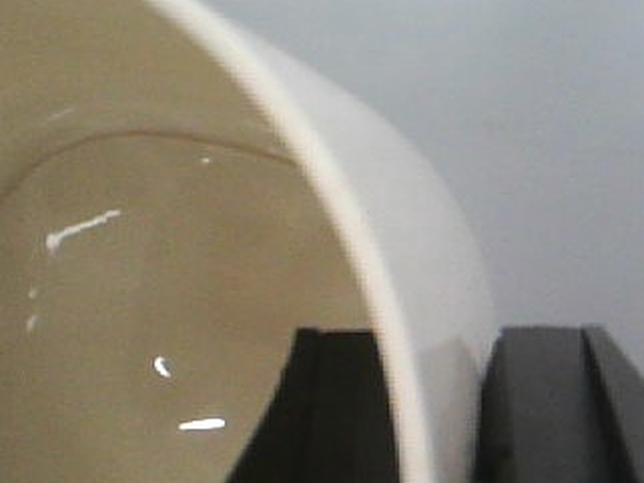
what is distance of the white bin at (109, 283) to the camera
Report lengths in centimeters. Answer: The camera is 17.7 cm from the white bin at (109, 283).
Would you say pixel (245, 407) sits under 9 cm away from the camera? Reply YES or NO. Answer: NO
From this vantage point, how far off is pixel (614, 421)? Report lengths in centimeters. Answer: The camera is 9.3 cm from pixel (614, 421).
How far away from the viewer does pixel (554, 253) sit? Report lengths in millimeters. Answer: I'd say 1352 mm.
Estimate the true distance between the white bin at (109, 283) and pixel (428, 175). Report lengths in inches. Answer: My estimate is 2.8 in.
